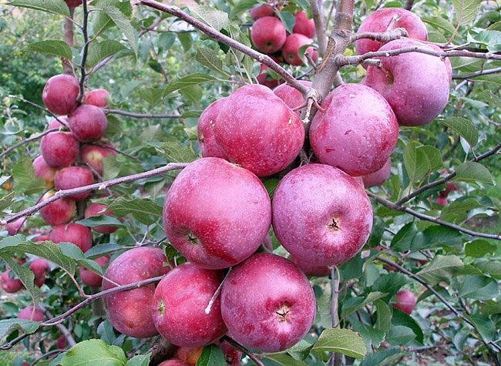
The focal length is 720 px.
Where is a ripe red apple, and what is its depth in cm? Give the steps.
Location: (216, 213)
Edge pixels: (203, 159), (230, 266)
Size in the image = sqrt((230 - 203)^2 + (266 - 159)^2) = 110 px
Actual size: about 8.0 cm
Distance from the camera = focal length * actual size / size in the image = 720 * 8.0 / 110 = 52.4 cm
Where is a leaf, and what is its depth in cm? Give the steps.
Location: (341, 343)
Edge pixels: (317, 340), (366, 348)
Size in the image = sqrt((366 - 317)^2 + (348 - 340)^2) = 50 px
Actual size: about 3.9 cm
Distance from the camera = focal length * actual size / size in the image = 720 * 3.9 / 50 = 56.2 cm
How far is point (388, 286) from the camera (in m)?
0.729
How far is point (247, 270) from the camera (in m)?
0.539
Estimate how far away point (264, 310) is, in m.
0.526
